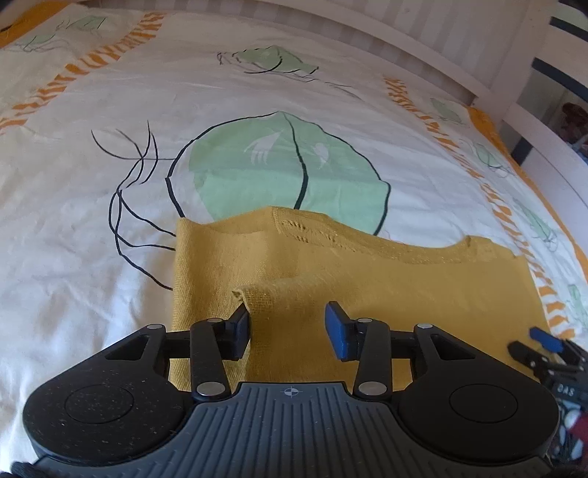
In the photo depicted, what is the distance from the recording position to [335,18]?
2.257ft

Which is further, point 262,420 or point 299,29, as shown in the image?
point 299,29

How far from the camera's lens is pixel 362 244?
0.758ft

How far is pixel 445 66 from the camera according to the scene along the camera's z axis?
794 millimetres

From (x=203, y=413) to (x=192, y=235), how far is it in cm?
14.9

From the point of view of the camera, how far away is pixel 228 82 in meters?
0.412

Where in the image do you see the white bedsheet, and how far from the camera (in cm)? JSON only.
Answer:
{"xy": [92, 238], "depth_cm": 15.7}

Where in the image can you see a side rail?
(544,110)

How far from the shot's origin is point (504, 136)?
2.780ft

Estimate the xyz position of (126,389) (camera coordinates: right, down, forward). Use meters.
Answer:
(-0.042, 0.037, 0.053)

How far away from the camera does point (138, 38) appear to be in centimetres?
51.2

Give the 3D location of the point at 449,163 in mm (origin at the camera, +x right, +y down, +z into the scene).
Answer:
(295, -151, 429)

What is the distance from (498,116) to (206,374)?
4.489 feet

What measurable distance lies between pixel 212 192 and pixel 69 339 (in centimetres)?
16.3

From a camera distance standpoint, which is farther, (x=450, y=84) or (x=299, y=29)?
(x=450, y=84)

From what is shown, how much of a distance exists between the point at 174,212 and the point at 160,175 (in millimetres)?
52

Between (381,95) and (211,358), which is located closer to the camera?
(211,358)

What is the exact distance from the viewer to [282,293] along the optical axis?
0.163 metres

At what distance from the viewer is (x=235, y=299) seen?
16.1cm

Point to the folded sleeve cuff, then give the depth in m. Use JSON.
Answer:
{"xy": [265, 294], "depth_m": 0.155}
